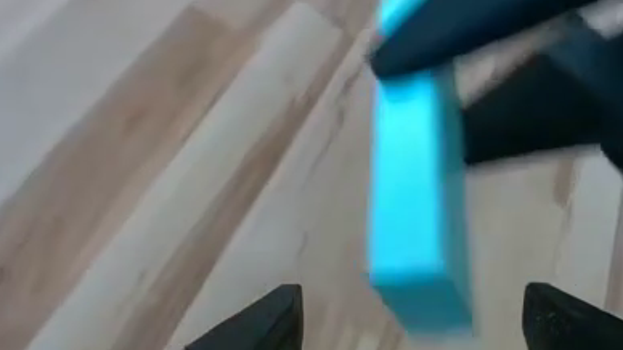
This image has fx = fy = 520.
the depth at the long teal block? Report lengths in millimeters.
It's about 103mm away.
Does pointing the jaws straight at the long teal block require an upward or a downward shift in the gripper camera image?
Camera frame says up.
What's the lateral misalignment of the long teal block relative to the jaws? Report lengths in millimeters.
1mm to the left, more or less.
